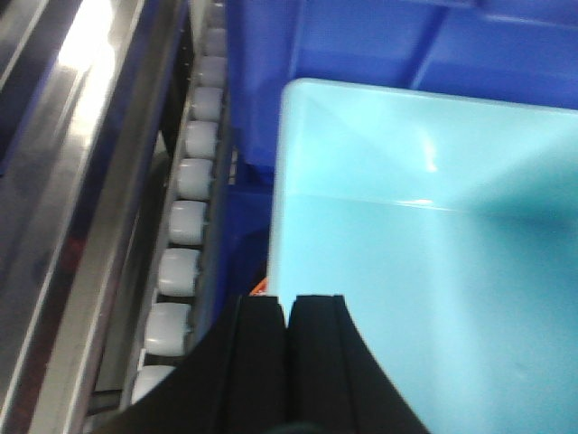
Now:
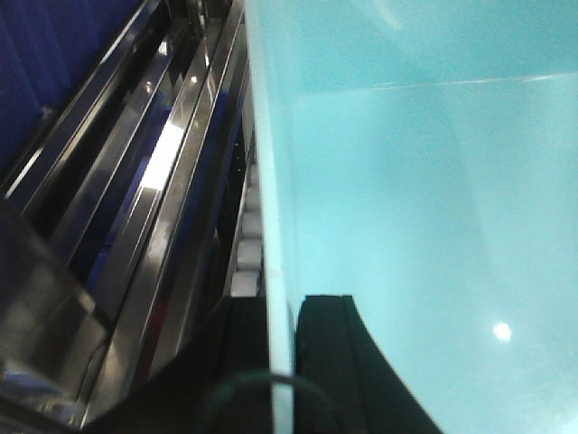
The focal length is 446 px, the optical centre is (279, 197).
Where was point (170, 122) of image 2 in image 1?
[80, 24]
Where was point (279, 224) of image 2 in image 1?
moved
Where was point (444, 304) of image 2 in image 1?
out of view
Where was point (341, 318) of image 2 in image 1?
on the gripper
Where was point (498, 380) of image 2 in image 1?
out of view
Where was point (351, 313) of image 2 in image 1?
on the gripper
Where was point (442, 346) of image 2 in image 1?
out of view
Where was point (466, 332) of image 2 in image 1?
out of view
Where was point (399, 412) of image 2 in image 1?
on the gripper
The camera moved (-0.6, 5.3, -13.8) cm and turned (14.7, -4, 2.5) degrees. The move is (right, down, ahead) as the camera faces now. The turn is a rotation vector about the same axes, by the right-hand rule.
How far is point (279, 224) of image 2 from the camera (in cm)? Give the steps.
Same point in image 1: it moved, so can't triangulate
Depth ≈ 11.5 cm
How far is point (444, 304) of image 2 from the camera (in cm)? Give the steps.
Same point in image 1: out of view, so can't triangulate
Depth ≈ 19.4 cm
